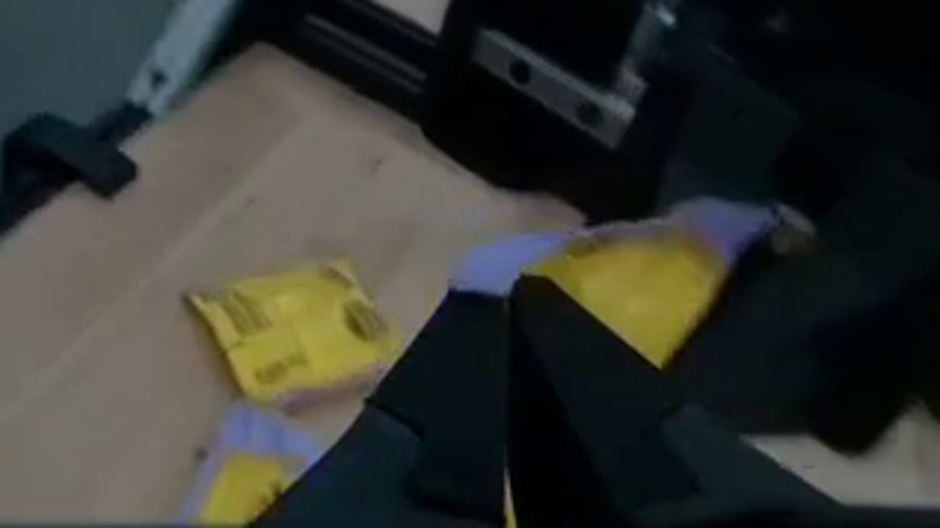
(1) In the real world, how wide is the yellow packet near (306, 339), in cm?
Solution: 7.2
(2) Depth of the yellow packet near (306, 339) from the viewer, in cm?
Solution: 41.5
